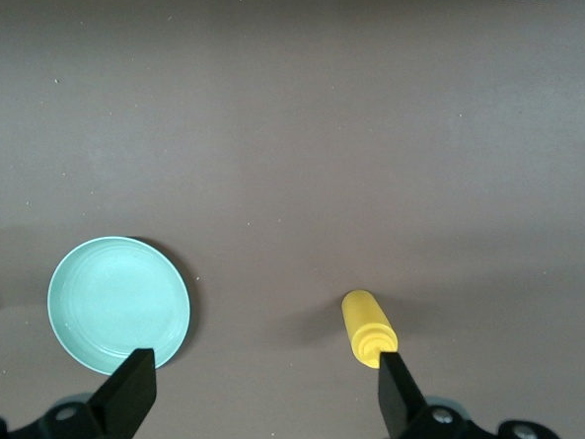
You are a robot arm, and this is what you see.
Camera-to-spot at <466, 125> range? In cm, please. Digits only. 50.1
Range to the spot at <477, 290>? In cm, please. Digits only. 52.2
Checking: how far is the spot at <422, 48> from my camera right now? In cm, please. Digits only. 49.4
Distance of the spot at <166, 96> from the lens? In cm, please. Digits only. 51.3
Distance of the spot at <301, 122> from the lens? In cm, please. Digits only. 50.9
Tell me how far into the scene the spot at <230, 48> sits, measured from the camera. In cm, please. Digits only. 50.3
